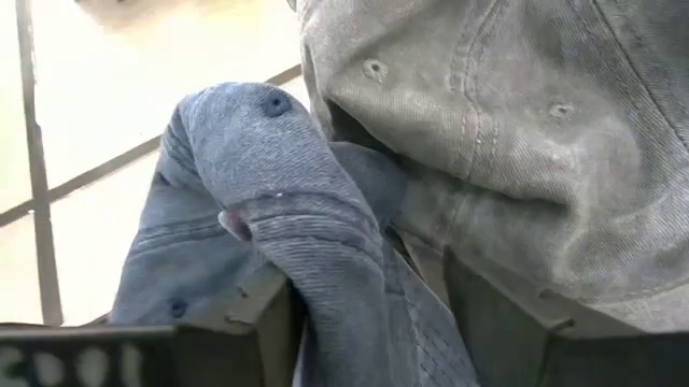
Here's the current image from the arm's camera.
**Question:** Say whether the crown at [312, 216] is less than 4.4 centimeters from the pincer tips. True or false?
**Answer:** true

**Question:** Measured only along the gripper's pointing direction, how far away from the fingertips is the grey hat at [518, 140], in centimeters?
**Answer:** 1.3

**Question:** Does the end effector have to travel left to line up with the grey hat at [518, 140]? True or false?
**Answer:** false

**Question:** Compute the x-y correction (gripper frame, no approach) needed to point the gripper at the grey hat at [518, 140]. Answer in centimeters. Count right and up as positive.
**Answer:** (4.4, 3.4)

